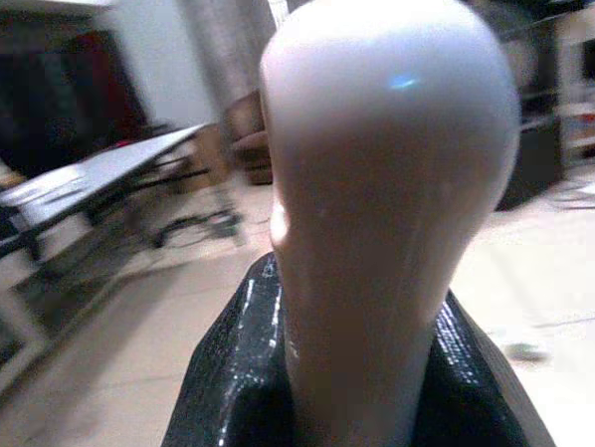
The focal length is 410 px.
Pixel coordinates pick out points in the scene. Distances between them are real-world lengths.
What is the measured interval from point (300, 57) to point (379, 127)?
0.017 meters

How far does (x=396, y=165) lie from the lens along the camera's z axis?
0.056 meters

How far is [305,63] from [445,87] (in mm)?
20

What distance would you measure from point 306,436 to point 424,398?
1.8 cm

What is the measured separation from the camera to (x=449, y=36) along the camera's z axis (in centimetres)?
5.7

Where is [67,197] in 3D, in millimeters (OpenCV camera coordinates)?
(-653, -73, 1154)

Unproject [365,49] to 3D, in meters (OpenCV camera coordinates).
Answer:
(0.009, -0.024, 0.056)

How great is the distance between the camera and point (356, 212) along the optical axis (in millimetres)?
60

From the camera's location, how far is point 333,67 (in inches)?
2.25

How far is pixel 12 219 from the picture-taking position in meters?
0.892

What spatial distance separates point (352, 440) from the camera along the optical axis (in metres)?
0.059

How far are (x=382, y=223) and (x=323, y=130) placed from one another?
0.053 ft

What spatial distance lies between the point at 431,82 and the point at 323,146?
1.7 cm

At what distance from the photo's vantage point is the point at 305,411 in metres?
0.060

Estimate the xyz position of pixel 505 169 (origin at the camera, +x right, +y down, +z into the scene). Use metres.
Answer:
(0.034, -0.009, 0.065)

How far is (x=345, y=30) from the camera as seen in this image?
2.27 inches

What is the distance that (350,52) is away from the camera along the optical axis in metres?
0.057

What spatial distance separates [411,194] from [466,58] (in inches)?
0.82
